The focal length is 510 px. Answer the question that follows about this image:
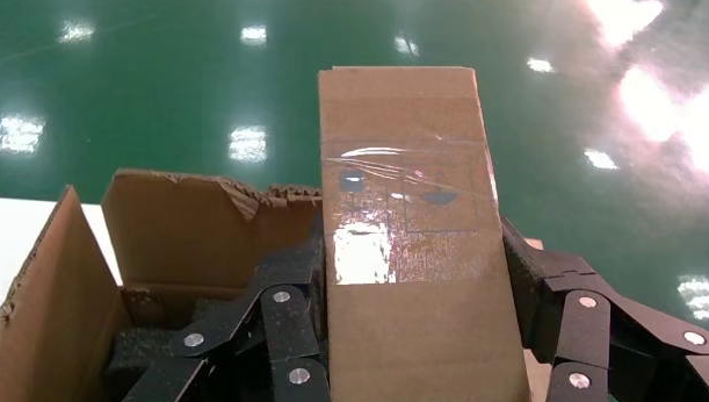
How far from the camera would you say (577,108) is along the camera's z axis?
7.090 ft

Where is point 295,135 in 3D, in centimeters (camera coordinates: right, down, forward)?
(-20.0, -22.3, 176.6)

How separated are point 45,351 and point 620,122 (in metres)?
2.297

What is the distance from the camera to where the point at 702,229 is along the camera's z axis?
1.822 m

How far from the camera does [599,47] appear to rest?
2.519 m

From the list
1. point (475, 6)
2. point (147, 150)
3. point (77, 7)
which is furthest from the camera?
point (475, 6)

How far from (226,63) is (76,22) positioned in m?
0.573

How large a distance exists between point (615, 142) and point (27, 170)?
6.900 ft

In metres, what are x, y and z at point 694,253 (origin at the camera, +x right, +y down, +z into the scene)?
(1.221, 0.189, 1.733)

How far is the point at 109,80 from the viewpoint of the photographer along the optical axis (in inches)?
70.11

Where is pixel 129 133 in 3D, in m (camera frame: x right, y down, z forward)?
(-0.705, -0.212, 1.639)

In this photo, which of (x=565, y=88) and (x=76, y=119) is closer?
(x=76, y=119)

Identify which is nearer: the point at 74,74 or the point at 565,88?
the point at 74,74

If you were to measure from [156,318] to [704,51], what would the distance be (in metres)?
3.173

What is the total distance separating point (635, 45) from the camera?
259.5cm

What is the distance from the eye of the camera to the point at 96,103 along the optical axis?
1.700 meters

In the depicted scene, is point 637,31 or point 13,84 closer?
point 13,84

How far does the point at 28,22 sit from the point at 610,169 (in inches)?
88.43

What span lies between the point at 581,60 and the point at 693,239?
1.041m

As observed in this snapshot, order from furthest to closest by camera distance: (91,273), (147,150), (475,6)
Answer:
(475,6)
(147,150)
(91,273)

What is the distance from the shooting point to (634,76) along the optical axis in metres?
2.409

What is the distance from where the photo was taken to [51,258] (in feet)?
1.216

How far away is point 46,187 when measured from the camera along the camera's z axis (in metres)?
1.458
